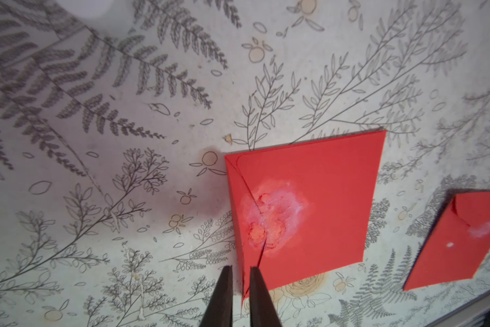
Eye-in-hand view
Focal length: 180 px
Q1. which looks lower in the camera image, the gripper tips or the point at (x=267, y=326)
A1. the point at (x=267, y=326)

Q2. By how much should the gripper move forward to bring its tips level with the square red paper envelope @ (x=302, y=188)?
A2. ~4 cm

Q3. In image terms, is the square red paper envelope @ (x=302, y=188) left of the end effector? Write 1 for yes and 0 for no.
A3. 0

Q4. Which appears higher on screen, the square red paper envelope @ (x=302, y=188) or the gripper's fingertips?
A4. the square red paper envelope @ (x=302, y=188)

